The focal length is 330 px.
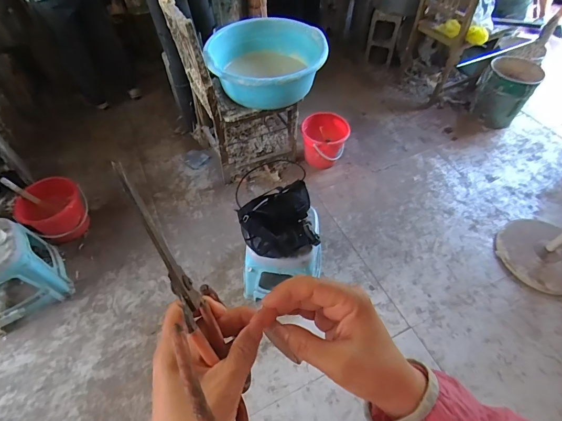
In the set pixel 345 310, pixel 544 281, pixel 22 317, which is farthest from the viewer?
pixel 544 281

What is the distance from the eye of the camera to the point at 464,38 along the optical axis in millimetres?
2227

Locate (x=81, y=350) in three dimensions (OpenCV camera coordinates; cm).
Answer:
(-79.8, 56.0, 133.0)

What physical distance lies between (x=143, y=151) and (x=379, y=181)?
4.960 feet

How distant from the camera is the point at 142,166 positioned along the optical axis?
199.6cm

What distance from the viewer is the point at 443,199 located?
6.204ft

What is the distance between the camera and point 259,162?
6.261 ft

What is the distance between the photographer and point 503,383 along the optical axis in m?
1.289

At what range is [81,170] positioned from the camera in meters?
2.094

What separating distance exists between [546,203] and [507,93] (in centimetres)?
78.2

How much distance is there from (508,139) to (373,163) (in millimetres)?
1021

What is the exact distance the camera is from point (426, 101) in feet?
8.161

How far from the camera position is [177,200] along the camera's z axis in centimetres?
186.4

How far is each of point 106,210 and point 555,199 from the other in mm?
2469

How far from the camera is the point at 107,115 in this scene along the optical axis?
2.507m

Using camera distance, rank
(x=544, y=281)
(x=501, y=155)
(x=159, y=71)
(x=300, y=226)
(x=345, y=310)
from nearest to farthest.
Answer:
(x=345, y=310) → (x=300, y=226) → (x=544, y=281) → (x=501, y=155) → (x=159, y=71)

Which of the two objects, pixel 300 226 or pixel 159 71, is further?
pixel 159 71

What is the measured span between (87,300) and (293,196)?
1052 millimetres

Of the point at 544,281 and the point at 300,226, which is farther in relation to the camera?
the point at 544,281

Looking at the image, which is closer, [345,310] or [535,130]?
[345,310]

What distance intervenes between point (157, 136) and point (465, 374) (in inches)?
97.93

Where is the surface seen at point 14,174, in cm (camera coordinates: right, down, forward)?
(-141.9, -19.5, 177.2)

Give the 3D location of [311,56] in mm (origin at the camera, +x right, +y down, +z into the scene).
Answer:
(147, -758, 1644)
